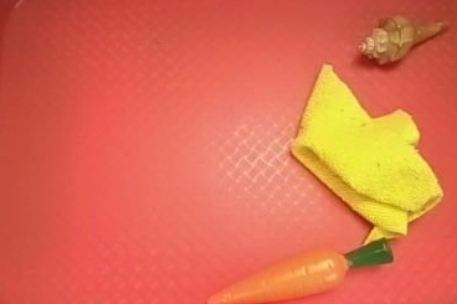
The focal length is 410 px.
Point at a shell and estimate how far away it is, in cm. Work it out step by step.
Location: (399, 39)
Endpoints: (391, 17), (411, 48)
Span in pixels = sqrt((411 - 391)^2 + (48 - 17)^2) = 37 px
True span ≈ 2.7 cm
Depth = focal length * true span / span in pixels = 410 * 2.7 / 37 = 29.9 cm
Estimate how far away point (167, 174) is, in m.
0.301
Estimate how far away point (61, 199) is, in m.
0.298
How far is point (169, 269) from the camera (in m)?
0.293
